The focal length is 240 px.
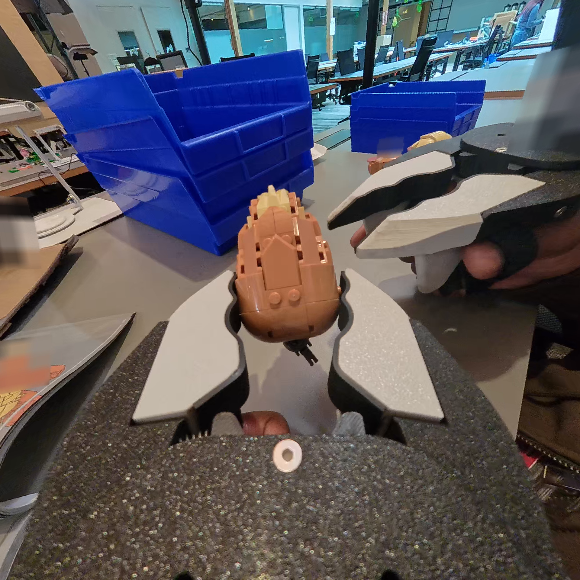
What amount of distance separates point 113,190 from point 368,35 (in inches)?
55.06

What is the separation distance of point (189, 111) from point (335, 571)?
585mm

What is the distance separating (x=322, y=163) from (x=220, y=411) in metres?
0.567

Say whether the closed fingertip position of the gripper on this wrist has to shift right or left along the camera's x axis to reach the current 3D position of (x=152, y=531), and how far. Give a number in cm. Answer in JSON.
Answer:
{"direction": "left", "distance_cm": 2.2}

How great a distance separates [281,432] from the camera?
104mm

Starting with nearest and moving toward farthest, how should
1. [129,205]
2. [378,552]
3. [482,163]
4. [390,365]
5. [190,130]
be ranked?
[378,552] < [390,365] < [482,163] < [129,205] < [190,130]

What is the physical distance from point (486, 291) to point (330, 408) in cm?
18.8

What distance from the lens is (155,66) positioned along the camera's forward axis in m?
2.519

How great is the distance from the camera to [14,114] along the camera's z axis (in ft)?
1.215

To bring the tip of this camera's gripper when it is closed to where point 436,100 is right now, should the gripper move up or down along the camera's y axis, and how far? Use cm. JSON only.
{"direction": "up", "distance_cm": 42.8}

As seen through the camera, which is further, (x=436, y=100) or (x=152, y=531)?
(x=436, y=100)

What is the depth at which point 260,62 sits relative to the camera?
0.323m

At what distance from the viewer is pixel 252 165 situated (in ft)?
0.901

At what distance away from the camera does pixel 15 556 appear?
125 millimetres

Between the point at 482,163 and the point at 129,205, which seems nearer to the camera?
the point at 482,163

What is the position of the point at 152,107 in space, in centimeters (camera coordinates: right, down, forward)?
(-11.0, -14.6, 19.4)

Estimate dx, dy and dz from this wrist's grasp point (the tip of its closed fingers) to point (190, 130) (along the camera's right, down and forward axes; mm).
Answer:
(-194, -302, 330)

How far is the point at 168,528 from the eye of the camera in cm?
4.1

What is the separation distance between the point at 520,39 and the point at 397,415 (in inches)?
286.74

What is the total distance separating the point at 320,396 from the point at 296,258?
11.2cm

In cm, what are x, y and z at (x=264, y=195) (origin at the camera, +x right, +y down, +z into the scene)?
(-1.3, -4.8, 12.3)

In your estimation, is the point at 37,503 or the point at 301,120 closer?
the point at 37,503

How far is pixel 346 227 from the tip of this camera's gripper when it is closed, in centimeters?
21.5

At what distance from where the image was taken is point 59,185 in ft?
4.331

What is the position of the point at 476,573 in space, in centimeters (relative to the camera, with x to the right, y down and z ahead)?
(2.8, 4.3, 3.6)

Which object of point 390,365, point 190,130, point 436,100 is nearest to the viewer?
point 390,365

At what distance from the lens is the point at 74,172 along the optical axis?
4.127ft
